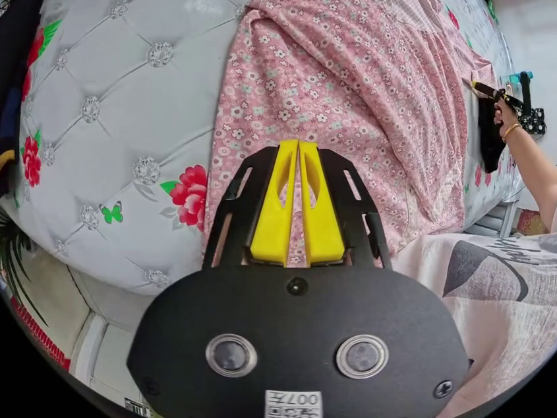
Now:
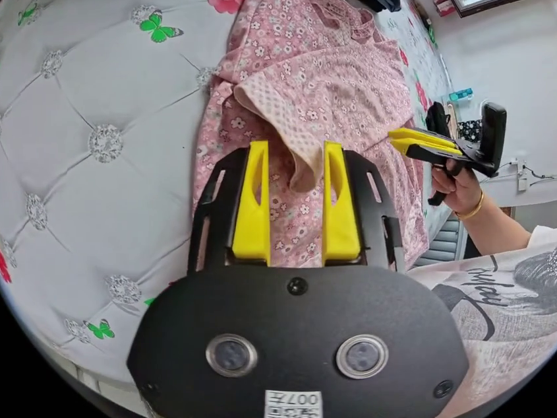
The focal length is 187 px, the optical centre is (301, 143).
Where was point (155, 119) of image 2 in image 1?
[200, 38]
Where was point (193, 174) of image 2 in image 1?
[223, 75]
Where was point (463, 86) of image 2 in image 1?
[523, 68]
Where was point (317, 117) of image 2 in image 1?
[339, 43]
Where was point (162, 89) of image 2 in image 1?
[206, 18]
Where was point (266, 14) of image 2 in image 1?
out of view
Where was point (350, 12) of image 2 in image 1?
out of view
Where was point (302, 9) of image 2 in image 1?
out of view
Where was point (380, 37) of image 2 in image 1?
out of view
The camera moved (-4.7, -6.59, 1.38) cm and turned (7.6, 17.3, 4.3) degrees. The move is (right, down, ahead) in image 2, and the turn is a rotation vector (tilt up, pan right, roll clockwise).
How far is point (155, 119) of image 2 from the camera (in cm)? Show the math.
In image 1: (200, 38)
Lens distortion: too large to triangulate
Estimated depth ≈ 13.0 cm
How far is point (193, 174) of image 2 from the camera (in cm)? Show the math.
In image 1: (223, 75)
Lens distortion: too large to triangulate
Estimated depth ≈ 14.4 cm
